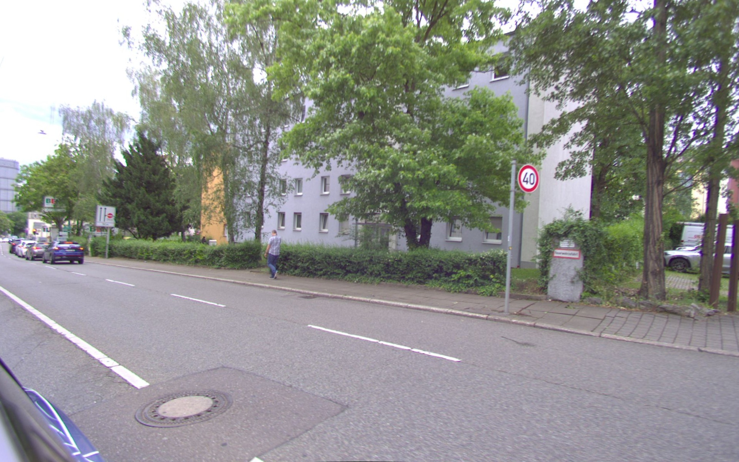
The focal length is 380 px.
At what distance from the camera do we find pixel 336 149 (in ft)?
39.9

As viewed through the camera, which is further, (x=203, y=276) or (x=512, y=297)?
(x=203, y=276)

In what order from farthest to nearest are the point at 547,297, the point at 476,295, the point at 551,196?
the point at 551,196 → the point at 476,295 → the point at 547,297

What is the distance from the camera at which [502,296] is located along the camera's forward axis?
991cm

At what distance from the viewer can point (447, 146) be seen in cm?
1300

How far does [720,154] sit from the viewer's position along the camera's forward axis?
958 cm

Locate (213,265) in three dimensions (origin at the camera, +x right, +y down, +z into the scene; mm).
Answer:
(-7931, 1801, 20183)

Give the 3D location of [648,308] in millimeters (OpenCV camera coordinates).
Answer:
(5951, 1597, 8018)

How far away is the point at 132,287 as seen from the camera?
39.7ft

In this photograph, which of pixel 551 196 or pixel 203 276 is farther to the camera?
pixel 551 196

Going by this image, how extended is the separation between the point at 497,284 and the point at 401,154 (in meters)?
4.50

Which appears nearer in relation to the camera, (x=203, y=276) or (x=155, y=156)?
(x=203, y=276)

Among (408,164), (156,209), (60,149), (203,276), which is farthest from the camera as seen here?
(60,149)

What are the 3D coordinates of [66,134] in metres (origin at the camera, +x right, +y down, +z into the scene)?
(-29.99, -9.28, 38.65)

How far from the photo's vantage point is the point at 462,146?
44.1ft

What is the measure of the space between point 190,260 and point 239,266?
3.78 metres

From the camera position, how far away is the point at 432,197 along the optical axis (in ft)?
37.5

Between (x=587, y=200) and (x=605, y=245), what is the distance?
756 inches

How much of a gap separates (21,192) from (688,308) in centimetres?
6695

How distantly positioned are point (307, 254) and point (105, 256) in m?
25.8

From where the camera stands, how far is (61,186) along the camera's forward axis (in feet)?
142

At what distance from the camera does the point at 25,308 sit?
7.81 meters

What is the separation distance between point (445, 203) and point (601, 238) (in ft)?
12.9
